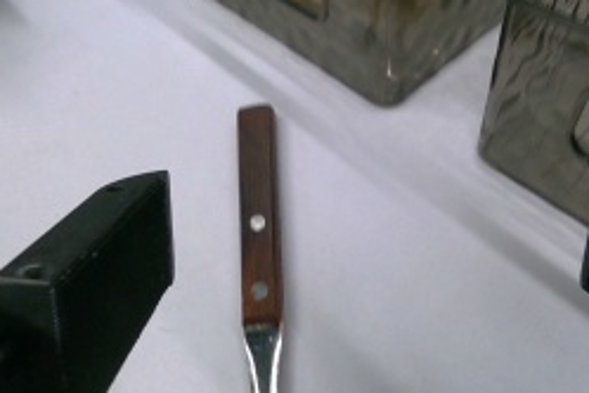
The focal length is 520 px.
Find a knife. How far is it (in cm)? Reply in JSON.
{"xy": [254, 121], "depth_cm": 22.0}
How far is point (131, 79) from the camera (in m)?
0.26
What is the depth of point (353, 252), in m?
0.19
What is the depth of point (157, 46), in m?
0.27
